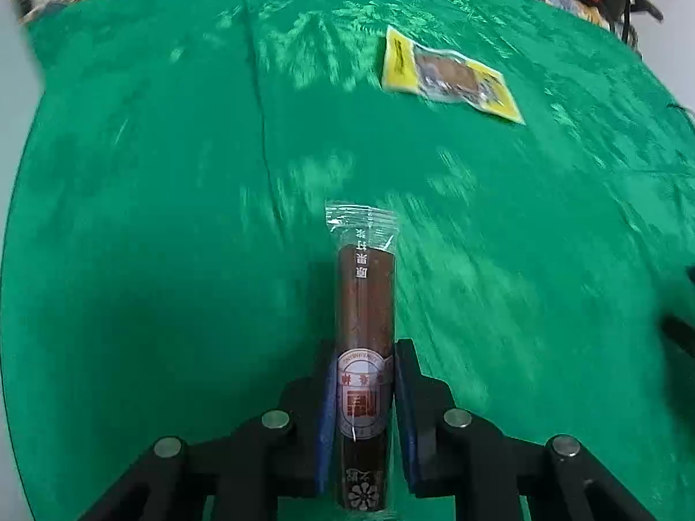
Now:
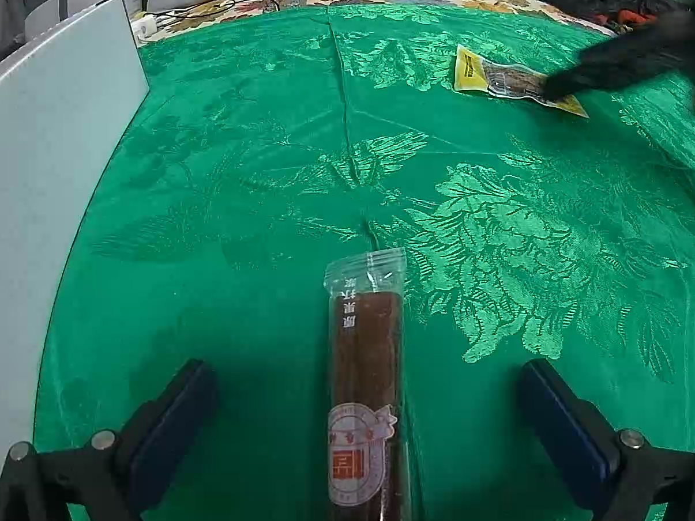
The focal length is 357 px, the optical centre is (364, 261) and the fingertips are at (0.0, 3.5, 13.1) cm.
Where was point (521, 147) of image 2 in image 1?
[453, 169]
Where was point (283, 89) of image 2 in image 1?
[192, 89]
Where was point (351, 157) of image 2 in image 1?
[273, 194]
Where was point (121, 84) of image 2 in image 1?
[12, 100]
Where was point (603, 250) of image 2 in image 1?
[525, 289]
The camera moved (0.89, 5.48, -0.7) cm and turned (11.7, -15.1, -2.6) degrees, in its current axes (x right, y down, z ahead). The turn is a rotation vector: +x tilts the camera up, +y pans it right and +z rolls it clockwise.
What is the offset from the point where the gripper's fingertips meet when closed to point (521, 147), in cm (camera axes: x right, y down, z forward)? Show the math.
In image 1: (453, 169)
Lens distortion: too large to triangulate
Depth by eye: about 18.5 cm
Right of the camera: about 9.0 cm
Down from the camera: about -6.6 cm
Offset = (right, down, depth) - fingertips = (9.0, -6.6, 18.5) - (0.0, 3.5, 13.1) = (9.0, -10.1, 5.4) cm
Between the fingers? no
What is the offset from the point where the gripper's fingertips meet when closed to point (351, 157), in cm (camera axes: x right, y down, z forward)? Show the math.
In image 1: (273, 194)
Lens distortion: small
With the camera's turn undone = (273, 194) rotated by (-11.7, 15.1, 2.6) degrees = (371, 267)
Shift in y = 267 - 157 = 110 px
Pixels from centre = 267 - 261 = 6 px
Depth = (focal length * move down - pixels from centre * move ahead) / shift = (357 * 5.48 - 6 * (-0.7)) / 110 = (1956.36 - (-4.2)) / 110 = 1960.56 / 110 = 17.8 cm
Right of the camera = (x - centre x) * depth / focal length = (351 - 364) * 17.8 / 357 = -0.6 cm
Down from the camera = (y - centre y) * depth / focal length = (157 - 261) * 17.8 / 357 = -5.2 cm
Offset = (right, down, depth) - fingertips = (-0.6, -5.2, 17.8) - (0.0, 3.5, 13.1) = (-0.6, -8.7, 4.7) cm
Between the fingers? no
